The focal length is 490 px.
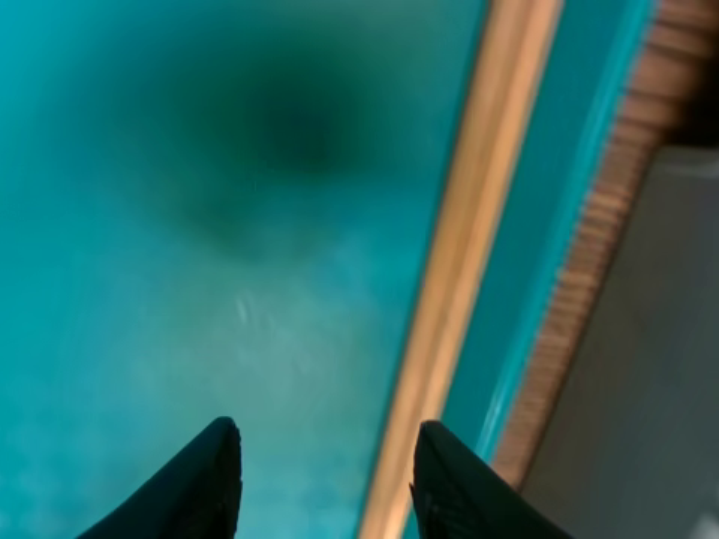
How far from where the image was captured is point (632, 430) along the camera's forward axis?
12.7cm

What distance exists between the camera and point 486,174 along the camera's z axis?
121 millimetres

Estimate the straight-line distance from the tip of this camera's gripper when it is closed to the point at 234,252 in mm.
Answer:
55

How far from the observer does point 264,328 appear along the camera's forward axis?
134mm

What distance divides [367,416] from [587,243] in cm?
8.1

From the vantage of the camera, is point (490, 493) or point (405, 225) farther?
point (405, 225)

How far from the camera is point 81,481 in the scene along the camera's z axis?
147 millimetres

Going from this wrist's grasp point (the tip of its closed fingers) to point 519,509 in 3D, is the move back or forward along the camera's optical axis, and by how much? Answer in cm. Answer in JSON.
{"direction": "back", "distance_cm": 3.2}

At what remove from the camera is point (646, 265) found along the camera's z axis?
4.99 inches

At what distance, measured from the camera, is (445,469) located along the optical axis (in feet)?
0.243

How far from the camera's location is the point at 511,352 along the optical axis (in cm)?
13.3

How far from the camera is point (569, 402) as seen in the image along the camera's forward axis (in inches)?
5.96

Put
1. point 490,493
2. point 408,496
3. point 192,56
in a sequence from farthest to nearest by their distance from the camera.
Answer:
point 408,496 → point 192,56 → point 490,493

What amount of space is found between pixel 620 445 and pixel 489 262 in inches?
2.30

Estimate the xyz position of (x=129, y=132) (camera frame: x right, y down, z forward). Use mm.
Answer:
(-54, -32, 109)

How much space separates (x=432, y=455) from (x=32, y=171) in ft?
0.357

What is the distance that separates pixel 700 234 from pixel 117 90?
5.30 inches

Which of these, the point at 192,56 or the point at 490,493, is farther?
the point at 192,56

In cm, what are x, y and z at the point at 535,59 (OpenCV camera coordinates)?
(4.0, -4.8, 11.2)

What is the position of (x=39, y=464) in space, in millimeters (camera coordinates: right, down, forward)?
(-99, 61, 143)

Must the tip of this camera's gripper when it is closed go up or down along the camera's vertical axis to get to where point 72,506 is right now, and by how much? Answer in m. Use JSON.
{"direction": "down", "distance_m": 0.043}

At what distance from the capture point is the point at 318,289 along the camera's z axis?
5.17 inches

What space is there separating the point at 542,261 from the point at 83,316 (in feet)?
0.397

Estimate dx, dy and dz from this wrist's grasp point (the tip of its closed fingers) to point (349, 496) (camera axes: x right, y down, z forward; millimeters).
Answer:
(4, 41, 68)

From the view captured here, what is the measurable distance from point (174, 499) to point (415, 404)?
0.096 metres

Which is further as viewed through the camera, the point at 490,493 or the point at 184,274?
the point at 184,274

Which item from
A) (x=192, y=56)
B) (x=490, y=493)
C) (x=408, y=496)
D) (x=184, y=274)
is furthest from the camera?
(x=408, y=496)
